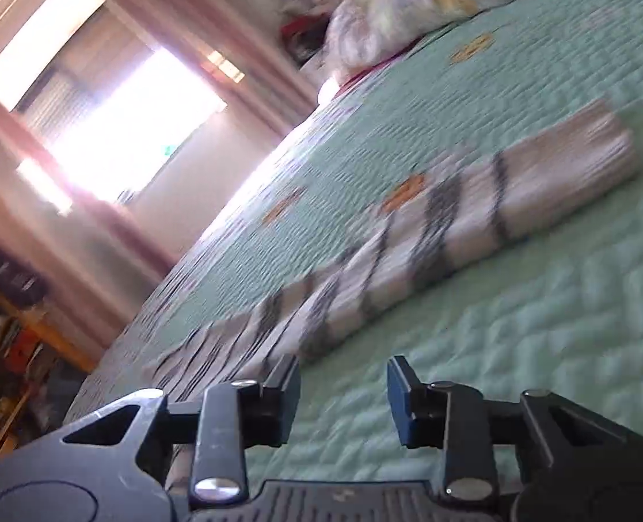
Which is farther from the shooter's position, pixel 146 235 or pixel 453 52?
pixel 146 235

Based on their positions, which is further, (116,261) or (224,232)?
(116,261)

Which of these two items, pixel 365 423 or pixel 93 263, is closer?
pixel 365 423

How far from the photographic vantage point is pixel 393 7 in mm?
790

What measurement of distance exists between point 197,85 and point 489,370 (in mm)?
2522

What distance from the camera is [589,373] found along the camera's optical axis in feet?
0.371

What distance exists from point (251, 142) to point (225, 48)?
57.9cm

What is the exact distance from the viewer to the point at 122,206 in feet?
7.659

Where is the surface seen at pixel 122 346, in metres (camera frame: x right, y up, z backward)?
(-0.647, -0.276, -1.271)

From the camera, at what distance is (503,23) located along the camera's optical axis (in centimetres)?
46.6

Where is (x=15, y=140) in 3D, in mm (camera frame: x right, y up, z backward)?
(-1801, 696, -1968)

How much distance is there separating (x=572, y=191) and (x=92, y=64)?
3433 mm

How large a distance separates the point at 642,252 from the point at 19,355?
2.566 metres

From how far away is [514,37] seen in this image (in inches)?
15.53

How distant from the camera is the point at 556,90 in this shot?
249mm

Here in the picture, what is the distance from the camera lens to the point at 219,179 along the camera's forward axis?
242.2 centimetres

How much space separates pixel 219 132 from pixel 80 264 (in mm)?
1104

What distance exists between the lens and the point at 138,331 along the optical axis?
3.992ft

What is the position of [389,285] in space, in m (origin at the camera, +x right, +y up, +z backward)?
(0.037, -0.013, -0.232)

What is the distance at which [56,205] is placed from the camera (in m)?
2.130

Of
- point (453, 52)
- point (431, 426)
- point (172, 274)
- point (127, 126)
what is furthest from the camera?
point (127, 126)

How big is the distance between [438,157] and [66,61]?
3.409m

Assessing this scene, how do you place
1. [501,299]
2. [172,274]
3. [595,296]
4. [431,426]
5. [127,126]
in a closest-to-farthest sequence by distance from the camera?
[431,426] → [595,296] → [501,299] → [172,274] → [127,126]
